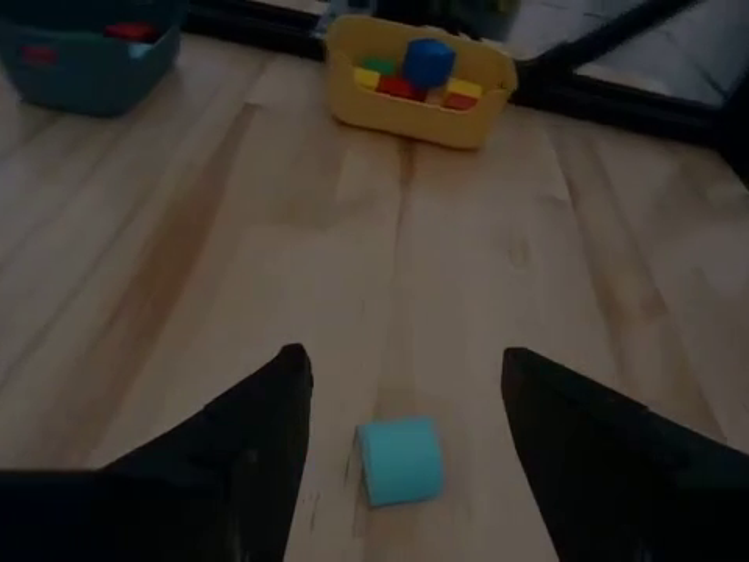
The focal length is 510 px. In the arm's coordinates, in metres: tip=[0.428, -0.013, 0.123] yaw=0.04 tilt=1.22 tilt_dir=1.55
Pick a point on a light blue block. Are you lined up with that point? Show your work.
Light blue block: pixel (398, 459)
Where the gripper would land if lowered vertically: below the image
Offset right in the image ≈ 0.020 m
Offset up in the image ≈ 0.038 m
Image right, in the arm's axes = (cos(yaw), sin(yaw)) = (cos(0.04), sin(0.04)) = (0.999, 0.040)
Image up, in the arm's axes = (-sin(yaw), cos(yaw)) = (-0.040, 0.999)
Move = offset right × image right + offset up × image up = 0.020 × (0.999, 0.040) + 0.038 × (-0.040, 0.999) = (0.018, 0.039) m
Goal = tip + move = (0.428, -0.013) + (0.018, 0.039) = (0.446, 0.026) m
Distance to move = √(0.018² + 0.039²) = 0.043 m
Lined up (within 0.02 m)? 0.043 ≥ 0.02, so no
